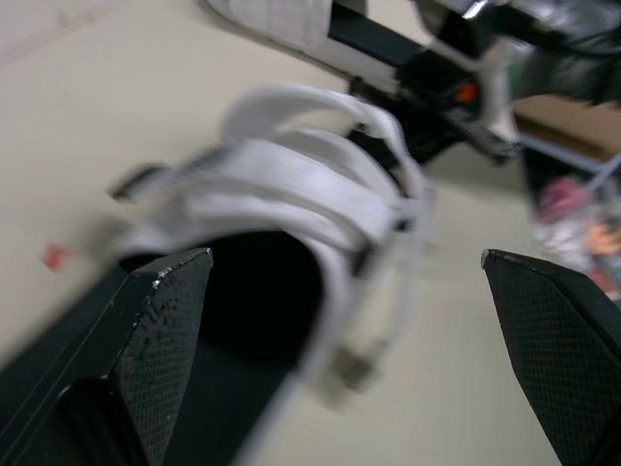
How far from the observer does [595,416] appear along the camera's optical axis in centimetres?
6.1

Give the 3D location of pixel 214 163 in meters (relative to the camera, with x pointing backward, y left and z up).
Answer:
(-0.145, 0.035, 0.025)

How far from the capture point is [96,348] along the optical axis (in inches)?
2.33

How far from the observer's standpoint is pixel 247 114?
0.17m

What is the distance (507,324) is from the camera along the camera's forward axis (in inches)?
3.54

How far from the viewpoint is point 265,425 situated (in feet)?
0.46

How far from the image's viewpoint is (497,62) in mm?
207

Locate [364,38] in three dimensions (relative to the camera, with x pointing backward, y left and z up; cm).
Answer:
(-36.6, -5.0, 18.1)

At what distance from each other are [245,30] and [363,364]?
0.34 m

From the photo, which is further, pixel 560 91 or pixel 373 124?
pixel 560 91

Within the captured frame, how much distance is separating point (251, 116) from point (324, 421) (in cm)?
12.9

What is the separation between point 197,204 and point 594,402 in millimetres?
119

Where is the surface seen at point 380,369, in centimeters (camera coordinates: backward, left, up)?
(-16.9, -3.0, -5.9)

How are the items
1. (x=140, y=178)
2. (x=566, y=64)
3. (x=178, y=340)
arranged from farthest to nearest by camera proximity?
(x=566, y=64), (x=140, y=178), (x=178, y=340)

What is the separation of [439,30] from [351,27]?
7.45 inches

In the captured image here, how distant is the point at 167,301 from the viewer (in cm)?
7.3

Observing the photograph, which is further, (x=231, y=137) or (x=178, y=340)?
(x=231, y=137)

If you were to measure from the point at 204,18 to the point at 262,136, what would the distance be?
26.9 centimetres

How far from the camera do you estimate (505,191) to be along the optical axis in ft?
0.97

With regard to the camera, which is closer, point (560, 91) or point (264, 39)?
point (560, 91)

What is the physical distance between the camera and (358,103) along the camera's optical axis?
17.1 cm

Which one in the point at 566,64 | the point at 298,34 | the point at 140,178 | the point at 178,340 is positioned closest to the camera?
the point at 178,340

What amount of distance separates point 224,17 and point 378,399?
0.38 m
